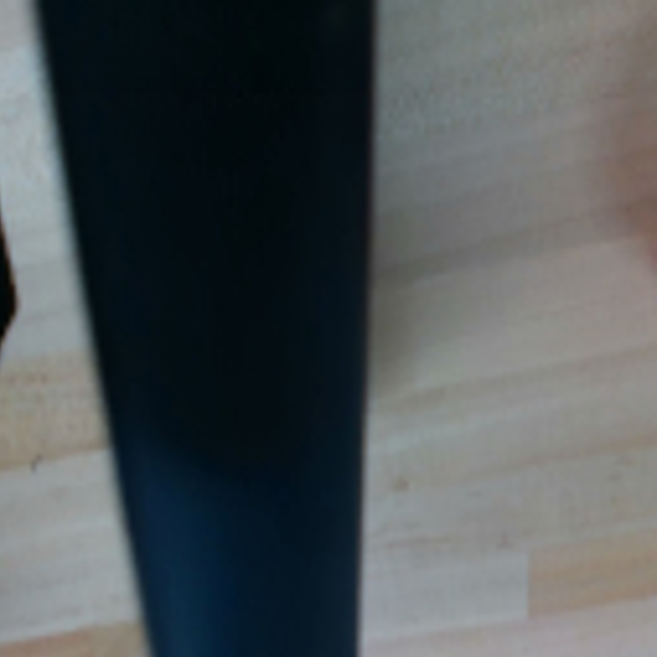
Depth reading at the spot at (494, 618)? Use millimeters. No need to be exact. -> 288
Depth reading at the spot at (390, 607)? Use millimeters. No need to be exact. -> 283
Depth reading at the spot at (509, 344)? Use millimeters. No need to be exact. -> 223
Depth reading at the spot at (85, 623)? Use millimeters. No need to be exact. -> 275
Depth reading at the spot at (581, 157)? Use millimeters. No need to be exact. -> 194
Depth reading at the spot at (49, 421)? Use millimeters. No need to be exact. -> 226
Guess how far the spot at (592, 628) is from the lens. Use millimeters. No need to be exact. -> 294
